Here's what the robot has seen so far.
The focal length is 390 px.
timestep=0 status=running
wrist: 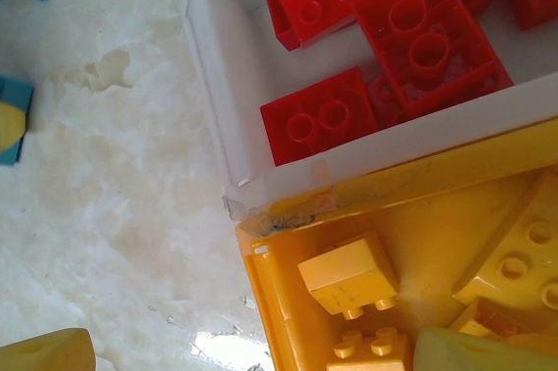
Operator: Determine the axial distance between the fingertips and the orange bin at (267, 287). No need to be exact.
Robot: ~64 mm.
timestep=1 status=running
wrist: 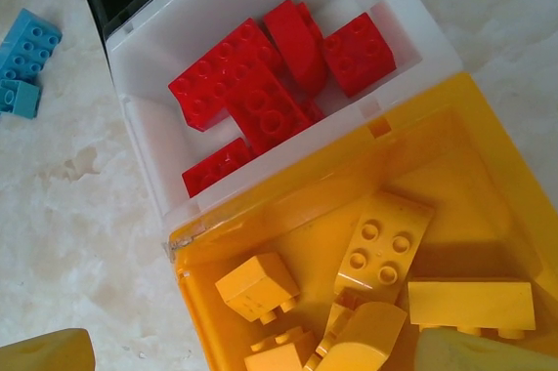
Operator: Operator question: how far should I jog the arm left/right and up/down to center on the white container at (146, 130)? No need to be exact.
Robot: 69 mm to the left, then 6 mm up.
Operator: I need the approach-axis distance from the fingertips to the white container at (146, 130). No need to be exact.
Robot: ~176 mm.
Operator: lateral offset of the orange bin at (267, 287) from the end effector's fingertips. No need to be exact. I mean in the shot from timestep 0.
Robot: 6 mm to the right.
